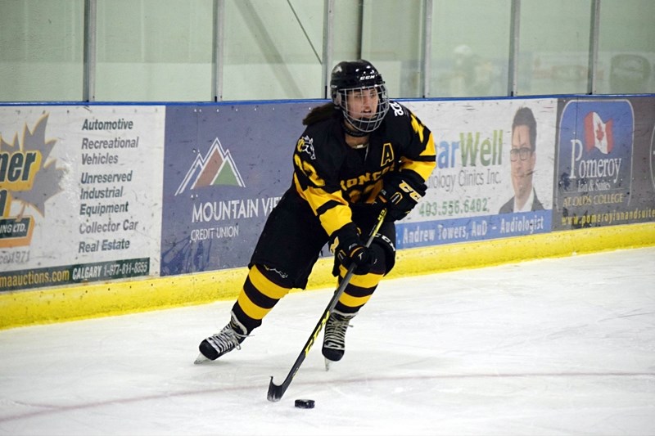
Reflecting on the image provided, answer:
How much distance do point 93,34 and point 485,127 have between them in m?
3.83

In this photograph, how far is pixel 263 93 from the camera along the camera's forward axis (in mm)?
12211

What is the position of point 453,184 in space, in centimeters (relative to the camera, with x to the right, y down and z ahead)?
(74, -20, 1340)

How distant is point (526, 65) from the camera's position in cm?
1495

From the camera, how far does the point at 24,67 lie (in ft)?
33.1

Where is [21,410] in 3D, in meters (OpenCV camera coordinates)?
(-0.99, 0.63, 7.39)

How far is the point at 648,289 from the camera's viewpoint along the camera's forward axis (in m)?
12.3

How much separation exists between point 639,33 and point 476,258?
3484 millimetres

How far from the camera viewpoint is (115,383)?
8.12m

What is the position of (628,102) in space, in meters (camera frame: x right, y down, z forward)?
(2.06, -0.79, 15.58)

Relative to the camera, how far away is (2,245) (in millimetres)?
9562

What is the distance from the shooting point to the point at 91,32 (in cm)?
1048

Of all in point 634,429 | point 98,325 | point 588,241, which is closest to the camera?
point 634,429

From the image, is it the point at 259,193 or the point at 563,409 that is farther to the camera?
the point at 259,193

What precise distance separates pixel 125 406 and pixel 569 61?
843 cm

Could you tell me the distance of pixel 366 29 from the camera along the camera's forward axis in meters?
13.3

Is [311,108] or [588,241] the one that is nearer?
[311,108]

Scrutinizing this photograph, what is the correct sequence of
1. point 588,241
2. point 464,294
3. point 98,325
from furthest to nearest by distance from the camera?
point 588,241, point 464,294, point 98,325

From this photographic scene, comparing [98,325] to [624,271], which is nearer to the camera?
[98,325]

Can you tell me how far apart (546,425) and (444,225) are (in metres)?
6.14

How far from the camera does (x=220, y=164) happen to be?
11.3 m

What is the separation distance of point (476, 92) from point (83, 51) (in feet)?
14.7

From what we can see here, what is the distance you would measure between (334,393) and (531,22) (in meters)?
7.39
